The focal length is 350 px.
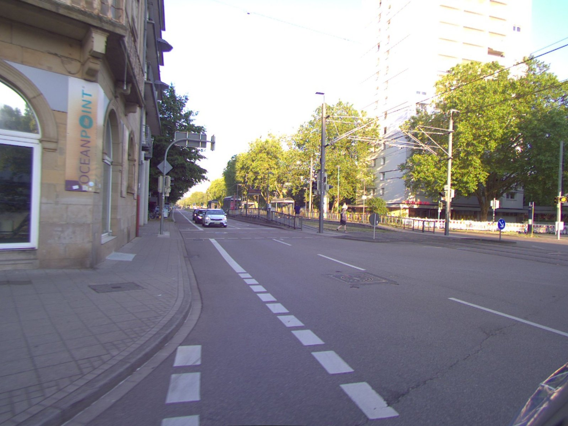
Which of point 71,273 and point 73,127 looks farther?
point 73,127

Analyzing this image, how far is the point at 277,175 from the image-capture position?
7875cm

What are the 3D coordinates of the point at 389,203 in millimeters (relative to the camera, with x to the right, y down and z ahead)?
(18048, -1625, 61367)

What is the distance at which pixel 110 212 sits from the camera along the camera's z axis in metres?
10.3

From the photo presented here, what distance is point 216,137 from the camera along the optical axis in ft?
65.9

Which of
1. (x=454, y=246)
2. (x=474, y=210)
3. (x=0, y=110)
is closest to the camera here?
(x=0, y=110)

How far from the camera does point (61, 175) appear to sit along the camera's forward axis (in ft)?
22.4

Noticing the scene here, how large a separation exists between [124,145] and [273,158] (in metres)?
67.2

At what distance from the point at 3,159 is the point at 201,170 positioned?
3282 cm

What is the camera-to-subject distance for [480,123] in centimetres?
4323

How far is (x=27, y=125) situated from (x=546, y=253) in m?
16.3

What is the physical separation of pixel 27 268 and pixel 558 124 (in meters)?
46.2

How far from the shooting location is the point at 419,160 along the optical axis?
52.7m

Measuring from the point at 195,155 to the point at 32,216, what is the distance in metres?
31.0

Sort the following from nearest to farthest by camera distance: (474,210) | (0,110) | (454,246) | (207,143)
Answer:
(0,110) < (454,246) < (207,143) < (474,210)

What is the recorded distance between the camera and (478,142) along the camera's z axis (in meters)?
41.1

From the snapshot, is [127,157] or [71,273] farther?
[127,157]

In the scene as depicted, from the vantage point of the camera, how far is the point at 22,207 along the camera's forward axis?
6654 millimetres

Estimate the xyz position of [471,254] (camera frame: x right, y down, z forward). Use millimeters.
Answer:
(6457, 1371, 12500)

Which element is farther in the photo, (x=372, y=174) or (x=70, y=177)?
(x=372, y=174)

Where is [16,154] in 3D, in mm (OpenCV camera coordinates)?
(-5137, -1071, 6539)

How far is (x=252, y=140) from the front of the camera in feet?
254

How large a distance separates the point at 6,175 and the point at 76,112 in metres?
1.73
